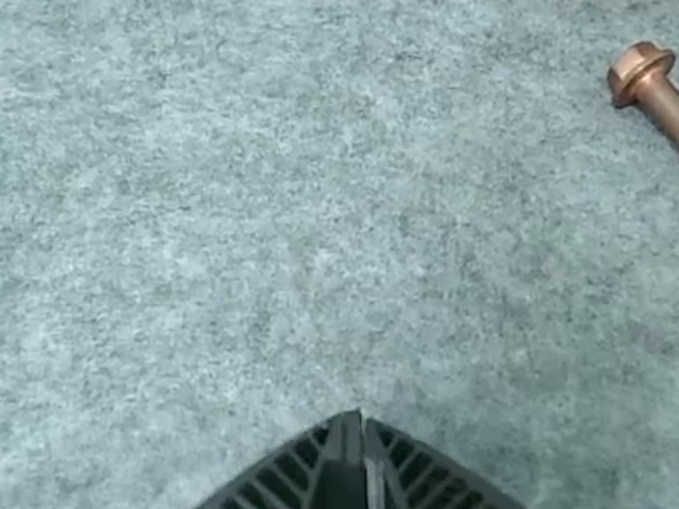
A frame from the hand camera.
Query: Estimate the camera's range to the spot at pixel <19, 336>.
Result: 18.5 centimeters
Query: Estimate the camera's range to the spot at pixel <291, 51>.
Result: 23.3 centimeters
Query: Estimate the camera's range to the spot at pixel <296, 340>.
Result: 18.5 centimeters
